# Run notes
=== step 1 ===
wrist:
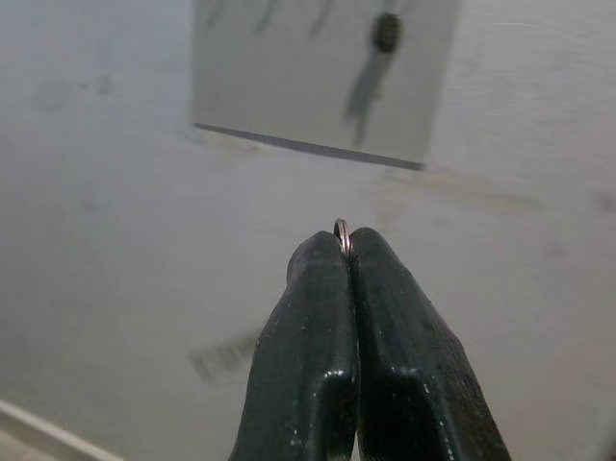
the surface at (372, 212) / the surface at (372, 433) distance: 15.1 inches
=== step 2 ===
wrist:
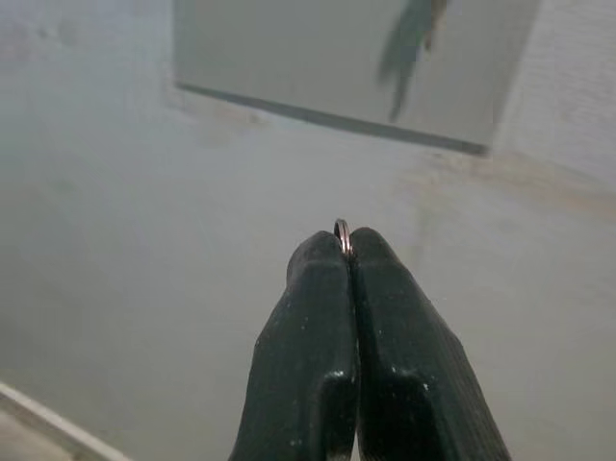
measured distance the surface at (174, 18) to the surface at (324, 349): 14.8 inches
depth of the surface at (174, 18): 13.7 inches
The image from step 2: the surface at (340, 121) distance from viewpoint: 12.7 inches
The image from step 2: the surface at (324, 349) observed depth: 2.3 inches
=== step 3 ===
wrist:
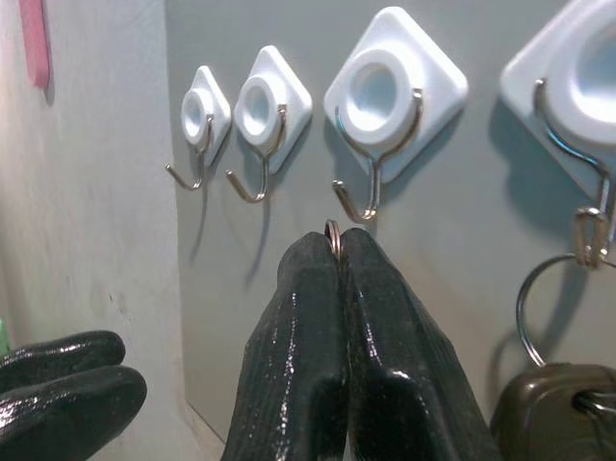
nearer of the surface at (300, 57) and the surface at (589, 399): The surface at (589, 399)
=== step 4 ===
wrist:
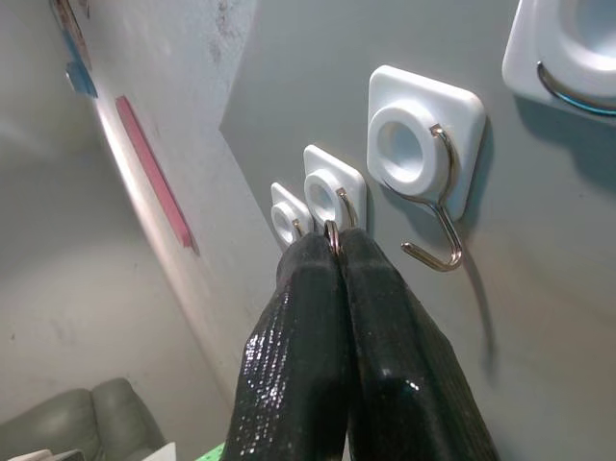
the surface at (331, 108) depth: 5.9 inches
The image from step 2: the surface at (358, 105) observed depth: 12.3 inches
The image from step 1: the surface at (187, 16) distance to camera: 17.4 inches
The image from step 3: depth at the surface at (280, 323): 2.5 inches
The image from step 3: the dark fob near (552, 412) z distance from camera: 3.1 inches
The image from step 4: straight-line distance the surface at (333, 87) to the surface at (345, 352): 4.3 inches
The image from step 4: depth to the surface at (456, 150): 4.1 inches
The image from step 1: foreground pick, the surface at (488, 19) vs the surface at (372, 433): The surface at (372, 433)
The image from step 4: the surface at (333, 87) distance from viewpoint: 5.7 inches
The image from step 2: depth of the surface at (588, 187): 10.9 inches
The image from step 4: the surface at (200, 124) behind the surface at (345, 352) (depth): 10.0 inches
